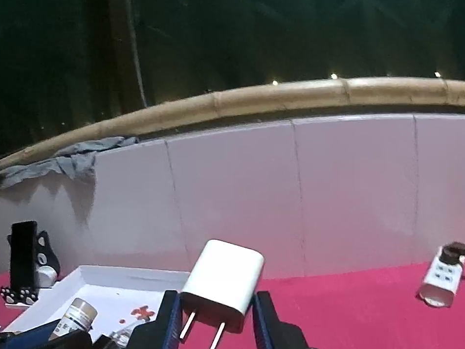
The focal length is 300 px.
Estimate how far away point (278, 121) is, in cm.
42.7
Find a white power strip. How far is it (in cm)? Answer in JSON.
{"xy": [438, 290], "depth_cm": 32.5}
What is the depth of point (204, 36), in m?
0.574
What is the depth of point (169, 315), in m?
0.105
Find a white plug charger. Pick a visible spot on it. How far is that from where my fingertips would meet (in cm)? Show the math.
Where the fingertips would meet: at (219, 303), depth ≈ 12.9 cm
White plug charger: at (218, 290), depth ≈ 11.5 cm
Forward = object depth − fingertip depth = 11.5 − 12.9 = -1.4 cm
Right of the fingertips ≈ -0.1 cm
Down from the fingertips ≈ -0.9 cm
Distance = √(forward² + right² + down²) = √((-1.4)² + (-0.1)² + (-0.9)²) = 1.7 cm
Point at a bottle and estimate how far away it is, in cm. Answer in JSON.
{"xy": [79, 316], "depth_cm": 18.5}
